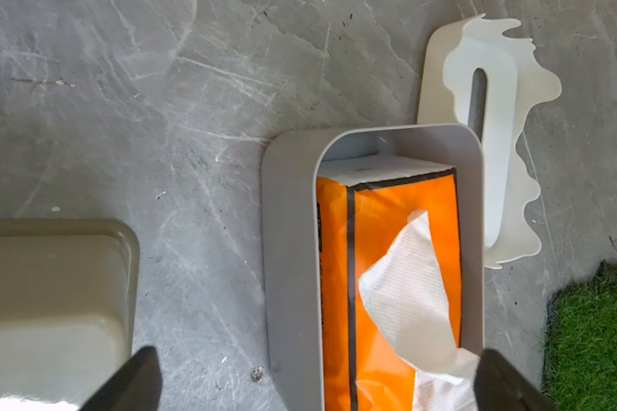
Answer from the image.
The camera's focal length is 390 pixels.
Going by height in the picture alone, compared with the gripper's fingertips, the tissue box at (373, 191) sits higher.
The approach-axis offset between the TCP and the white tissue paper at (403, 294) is 0.077 metres.
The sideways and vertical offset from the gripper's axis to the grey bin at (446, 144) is 0.089 metres right and 0.024 metres down.
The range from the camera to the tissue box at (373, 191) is 0.213 metres.
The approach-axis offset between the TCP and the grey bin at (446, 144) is 0.168 metres.
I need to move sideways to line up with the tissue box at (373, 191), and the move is 0.034 metres right.
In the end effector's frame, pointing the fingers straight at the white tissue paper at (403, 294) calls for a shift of 0.045 metres right and 0.056 metres down.
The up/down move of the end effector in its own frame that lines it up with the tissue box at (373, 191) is 0.027 metres down.
